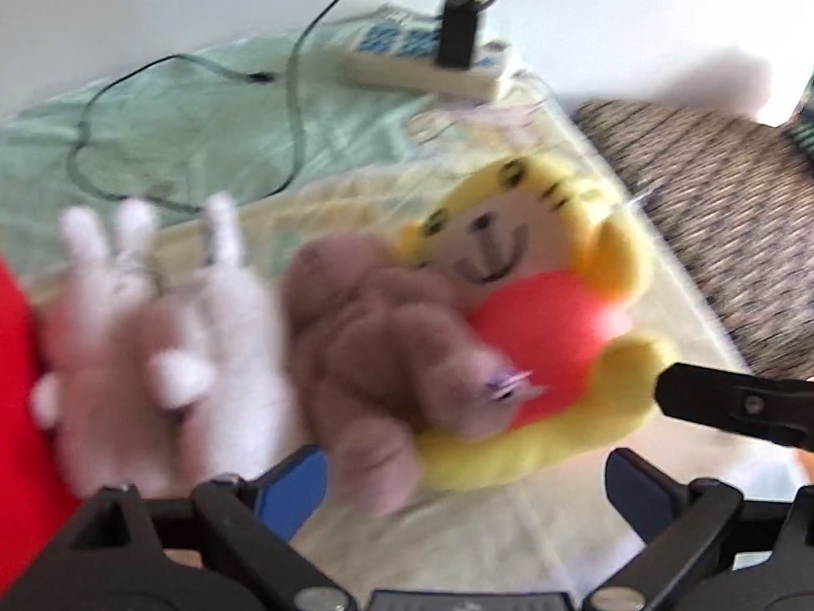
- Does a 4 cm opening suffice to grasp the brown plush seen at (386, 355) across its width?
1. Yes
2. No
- 2. No
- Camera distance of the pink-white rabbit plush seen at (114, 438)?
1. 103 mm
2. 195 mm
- 2. 195 mm
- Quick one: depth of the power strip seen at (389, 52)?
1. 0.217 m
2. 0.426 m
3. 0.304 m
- 2. 0.426 m
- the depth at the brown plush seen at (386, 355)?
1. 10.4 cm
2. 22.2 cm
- 2. 22.2 cm
